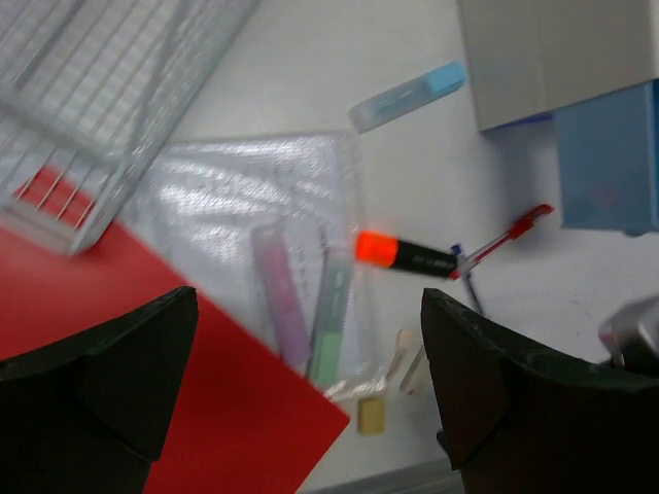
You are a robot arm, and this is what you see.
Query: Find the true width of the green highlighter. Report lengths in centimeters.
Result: It's about 2.4 centimeters across.
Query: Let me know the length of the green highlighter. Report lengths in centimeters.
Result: I'd put the green highlighter at 11.9 centimeters.
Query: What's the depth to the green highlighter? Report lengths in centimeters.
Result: Looks like 34.0 centimeters.
